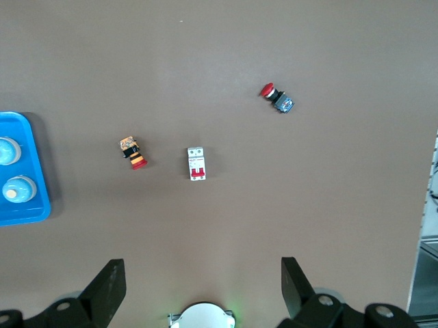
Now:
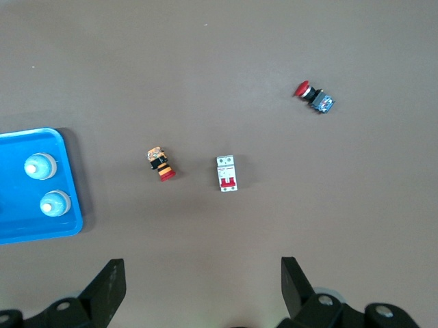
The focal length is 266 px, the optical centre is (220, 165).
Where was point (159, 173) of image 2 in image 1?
[131, 161]
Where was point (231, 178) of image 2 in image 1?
[201, 169]
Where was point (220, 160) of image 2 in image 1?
[190, 151]
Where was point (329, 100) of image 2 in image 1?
[290, 102]
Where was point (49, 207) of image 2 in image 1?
[14, 193]
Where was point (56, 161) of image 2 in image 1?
[20, 146]
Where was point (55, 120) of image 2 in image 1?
[20, 104]
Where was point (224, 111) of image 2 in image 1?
[195, 105]
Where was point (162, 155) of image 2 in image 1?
[135, 144]
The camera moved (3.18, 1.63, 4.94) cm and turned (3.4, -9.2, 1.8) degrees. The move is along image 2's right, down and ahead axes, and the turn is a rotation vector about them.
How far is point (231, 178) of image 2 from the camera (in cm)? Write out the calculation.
In image 1: (201, 169)
Lens distortion: small
Corrected for the turn = (201, 169) rotated by (-3.4, 9.2, -1.8) degrees = (244, 185)
Disparity in x = 244 − 231 = 13 px
Pixels from centre = 244 − 220 = 24 px
Depth = (focal length × move right − pixels from centre × move ahead) ÷ disparity = (266 × 3.18 − 24 × 4.94) ÷ 13 = (845.88 − 118.56) ÷ 13 = 727.32 ÷ 13 = 55.9 cm
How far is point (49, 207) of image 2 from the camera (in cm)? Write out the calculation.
In image 1: (14, 193)
Lens distortion: small
Corrected for the turn = (14, 193) rotated by (-3.4, 9.2, -1.8) degrees = (75, 211)
Disparity in x = 75 − 49 = 26 px
Pixels from centre = 75 − 220 = -145 px
Depth = (focal length × move right − pixels from centre × move ahead) ÷ disparity = (266 × 3.18 − (-145) × 4.94) ÷ 26 = (845.88 − (-716.3)) ÷ 26 = 1562.18 ÷ 26 = 60.1 cm
